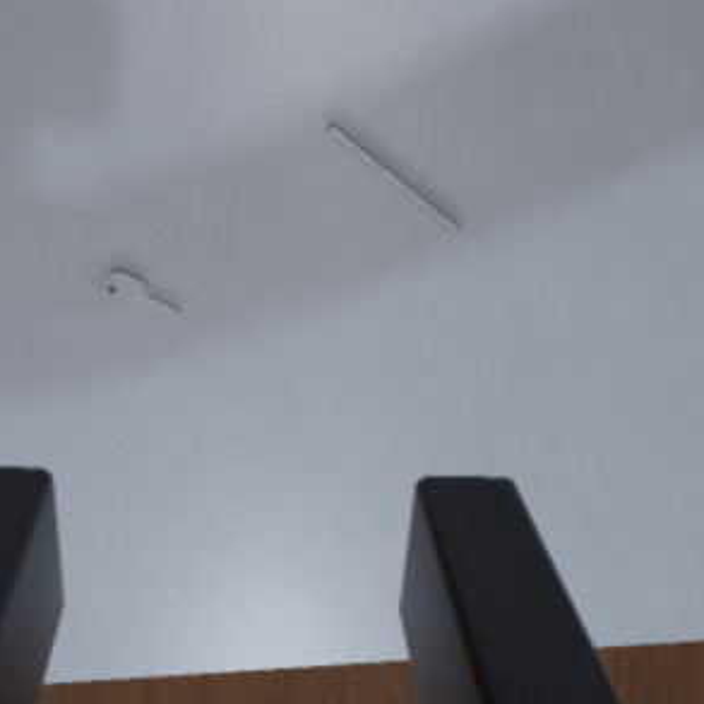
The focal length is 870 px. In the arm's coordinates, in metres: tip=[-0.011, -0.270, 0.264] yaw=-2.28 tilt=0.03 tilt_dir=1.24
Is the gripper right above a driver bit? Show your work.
Driver bit: pixel (392, 179)
Where the gripper would land: (265, 92)
Gap right in the picture ≈ 0.055 m
Gap up in the picture ≈ -0.033 m
Picture right, in the arm's axes = (cos(yaw), sin(yaw)) = (cos(-2.28), sin(-2.28)) = (-0.651, -0.759)
Picture up, in the arm's axes = (-sin(yaw), cos(yaw)) = (0.759, -0.651)
Move = gap right × picture right + gap up × picture up = 0.055 × (-0.651, -0.759) + (-0.033) × (0.759, -0.651) = (-0.061, -0.020) m
Target = tip + move = (-0.011, -0.270) + (-0.061, -0.020) = (-0.072, -0.290) m
Distance to move = √((-0.061)² + (-0.020)²) = 0.064 m
Lined up (within 0.02 m)? 0.064 ≥ 0.02, so no
